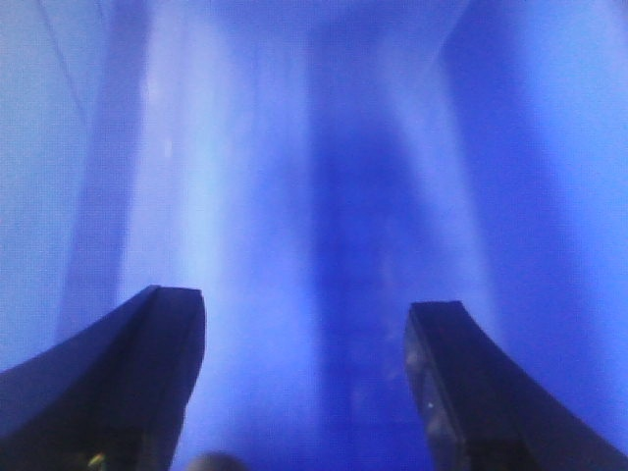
[request] Is the surface at (432, 216) nearer the camera than the surface at (583, 68), or is it the reverse?
[reply] surface at (583, 68)
[request] the camera and the surface at (440, 251) less than 23 centimeters apart?
[reply] No.
[request] Which is at a greater distance from the camera, the surface at (159, 315) or the surface at (376, 398)?
[reply] surface at (376, 398)
[request] Find the depth of the surface at (206, 245). I need it in centimeters. A rough figure will do. Just the number.
[reply] 35
[request] I'd like the distance from the camera to the surface at (473, 133). I need it in centimeters. A rough figure will do. Just the number.
[reply] 42
[request] How far is the surface at (473, 133) to the surface at (206, 245) in centimeters? A rough figure will do. Just the number.
[reply] 25
